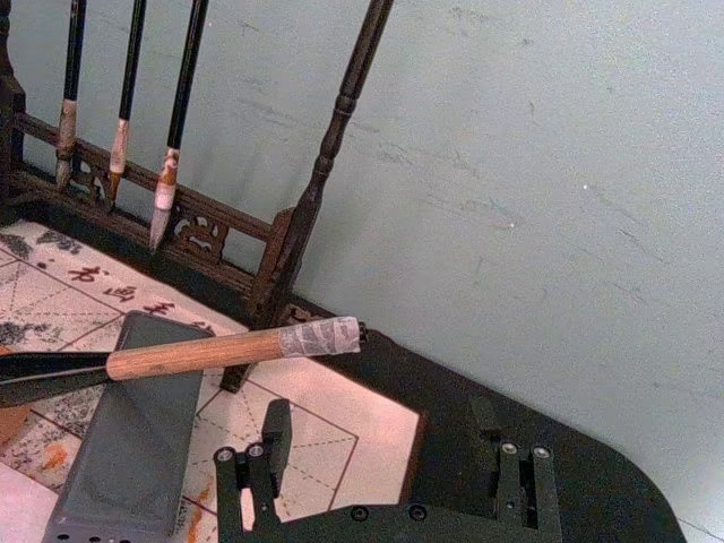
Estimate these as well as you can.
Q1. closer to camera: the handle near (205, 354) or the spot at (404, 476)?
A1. The handle near (205, 354)

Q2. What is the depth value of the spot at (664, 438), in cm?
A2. 41.1 centimetres

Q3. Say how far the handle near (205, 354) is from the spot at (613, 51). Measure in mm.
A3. 343 millimetres

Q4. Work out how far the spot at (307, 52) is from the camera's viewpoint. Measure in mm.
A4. 377 millimetres

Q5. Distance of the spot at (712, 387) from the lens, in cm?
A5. 38.5 centimetres

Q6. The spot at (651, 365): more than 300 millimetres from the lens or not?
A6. Yes

